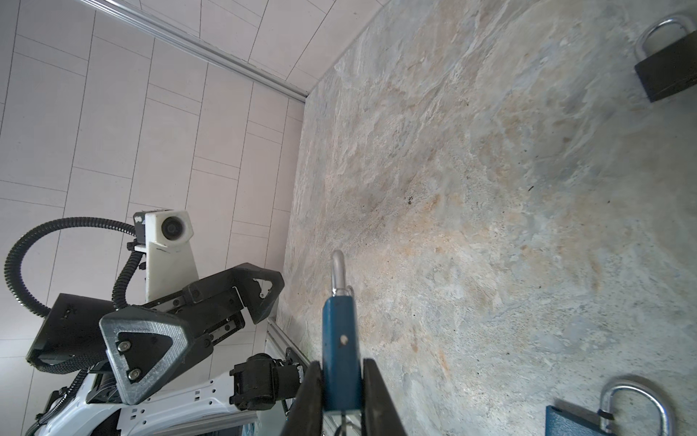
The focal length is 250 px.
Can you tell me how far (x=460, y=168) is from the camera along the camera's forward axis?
12.32 inches

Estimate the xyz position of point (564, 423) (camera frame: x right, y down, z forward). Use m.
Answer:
(0.163, 0.145, 0.184)

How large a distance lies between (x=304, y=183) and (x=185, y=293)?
54.2cm

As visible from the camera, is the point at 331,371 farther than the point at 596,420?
No

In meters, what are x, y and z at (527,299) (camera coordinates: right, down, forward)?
(0.163, 0.071, 0.229)

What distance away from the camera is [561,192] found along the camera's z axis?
0.226 metres

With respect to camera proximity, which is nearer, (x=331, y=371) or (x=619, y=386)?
(x=331, y=371)

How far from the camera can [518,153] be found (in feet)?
0.857

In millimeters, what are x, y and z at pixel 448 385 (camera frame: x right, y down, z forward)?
(113, 178, 271)

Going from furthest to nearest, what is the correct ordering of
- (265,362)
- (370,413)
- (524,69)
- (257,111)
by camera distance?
(257,111) > (265,362) > (524,69) > (370,413)

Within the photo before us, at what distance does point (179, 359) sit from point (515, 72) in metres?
0.396

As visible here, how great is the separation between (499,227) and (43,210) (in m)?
0.932

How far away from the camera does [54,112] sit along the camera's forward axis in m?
0.573

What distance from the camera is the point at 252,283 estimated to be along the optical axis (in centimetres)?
26.3

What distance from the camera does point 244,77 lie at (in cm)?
80.4

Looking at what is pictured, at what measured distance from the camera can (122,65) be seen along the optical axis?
0.642 meters

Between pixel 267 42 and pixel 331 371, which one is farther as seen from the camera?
pixel 267 42

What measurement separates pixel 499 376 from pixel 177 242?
1.098 feet

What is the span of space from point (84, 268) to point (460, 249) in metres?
0.855

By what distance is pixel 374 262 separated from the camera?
41.5 centimetres

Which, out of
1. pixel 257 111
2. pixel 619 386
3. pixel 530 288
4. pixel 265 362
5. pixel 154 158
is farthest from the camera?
pixel 257 111

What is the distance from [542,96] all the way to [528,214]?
108 millimetres

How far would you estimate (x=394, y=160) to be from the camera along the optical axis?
1.377ft
